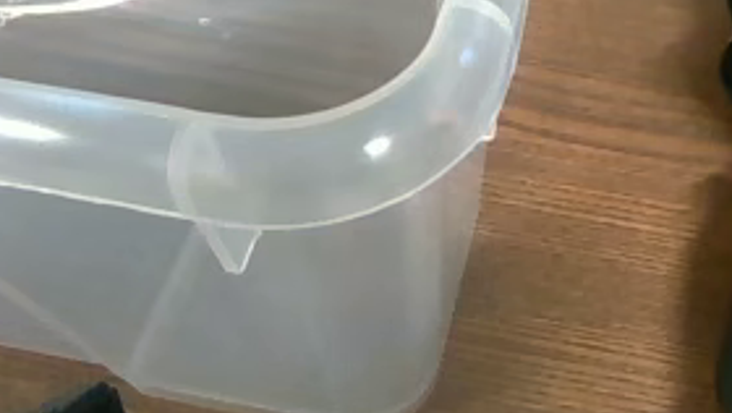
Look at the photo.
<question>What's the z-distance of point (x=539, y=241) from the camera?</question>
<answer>Approx. 9.6 inches</answer>
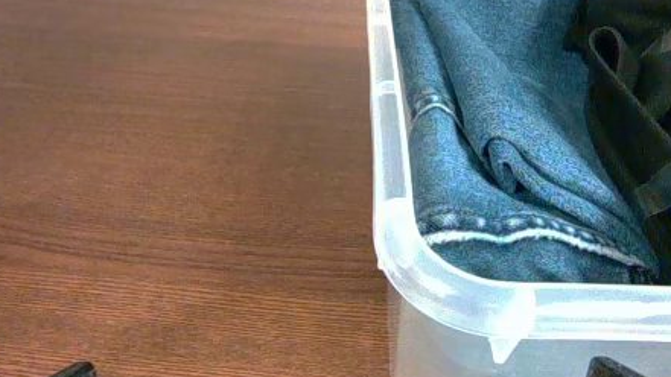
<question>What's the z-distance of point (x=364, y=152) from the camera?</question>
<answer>Approx. 13.9 inches</answer>
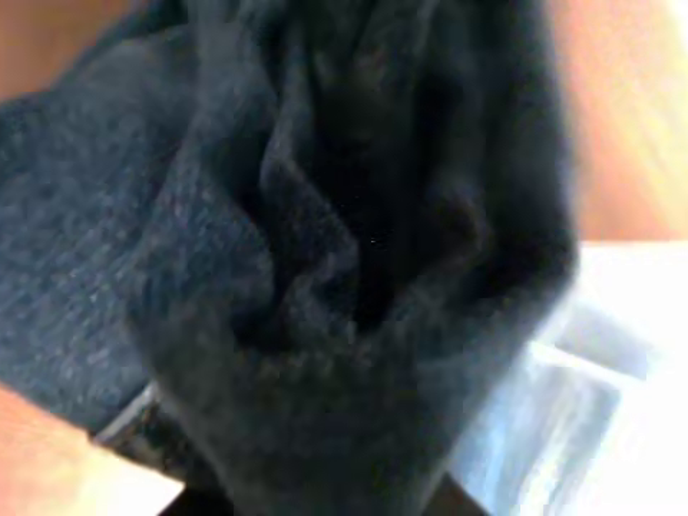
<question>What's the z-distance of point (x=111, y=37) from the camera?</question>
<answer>Approx. 5.9 inches</answer>
